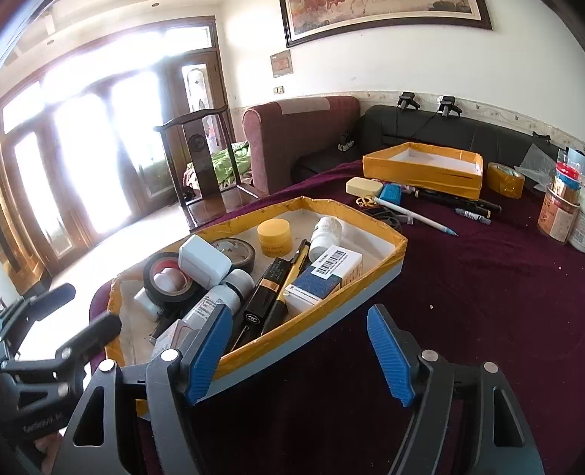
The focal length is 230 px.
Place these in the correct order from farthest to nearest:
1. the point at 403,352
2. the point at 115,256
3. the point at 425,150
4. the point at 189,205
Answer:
the point at 115,256 > the point at 189,205 > the point at 425,150 > the point at 403,352

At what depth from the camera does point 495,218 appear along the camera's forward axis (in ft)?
0.944

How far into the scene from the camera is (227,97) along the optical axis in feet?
9.296

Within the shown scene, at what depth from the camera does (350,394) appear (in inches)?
5.42

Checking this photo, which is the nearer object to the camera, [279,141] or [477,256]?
[477,256]

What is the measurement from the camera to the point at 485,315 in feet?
0.530

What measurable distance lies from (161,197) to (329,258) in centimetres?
307.4

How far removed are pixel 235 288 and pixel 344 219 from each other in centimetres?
15.6

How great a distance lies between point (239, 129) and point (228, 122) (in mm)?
212

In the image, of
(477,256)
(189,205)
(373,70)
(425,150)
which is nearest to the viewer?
(477,256)

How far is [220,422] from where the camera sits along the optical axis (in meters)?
0.126

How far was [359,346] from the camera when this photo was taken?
6.72 inches

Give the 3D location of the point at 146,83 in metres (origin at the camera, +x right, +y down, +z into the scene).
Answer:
(-1.818, -1.939, 1.996)

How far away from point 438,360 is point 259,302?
0.149 metres

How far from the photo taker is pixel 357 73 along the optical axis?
5.014 ft

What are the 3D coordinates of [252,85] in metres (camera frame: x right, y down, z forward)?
(-0.500, -1.903, 2.437)

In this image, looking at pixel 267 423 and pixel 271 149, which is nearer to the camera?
pixel 267 423

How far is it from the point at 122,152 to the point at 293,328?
308.5cm

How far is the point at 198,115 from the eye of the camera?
1100mm

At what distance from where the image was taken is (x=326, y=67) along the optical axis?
1.686 metres

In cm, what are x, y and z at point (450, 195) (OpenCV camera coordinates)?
(27.6, -7.7, 33.7)

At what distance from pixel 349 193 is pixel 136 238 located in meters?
2.463

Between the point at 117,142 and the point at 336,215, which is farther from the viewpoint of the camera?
the point at 117,142
